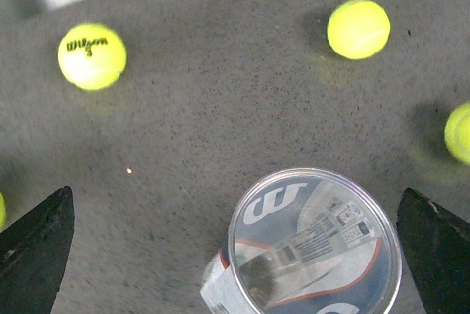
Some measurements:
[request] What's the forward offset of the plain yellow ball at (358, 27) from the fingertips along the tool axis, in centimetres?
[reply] 34.4 cm
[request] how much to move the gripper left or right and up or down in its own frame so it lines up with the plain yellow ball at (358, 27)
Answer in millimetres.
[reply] right: 168 mm and down: 56 mm
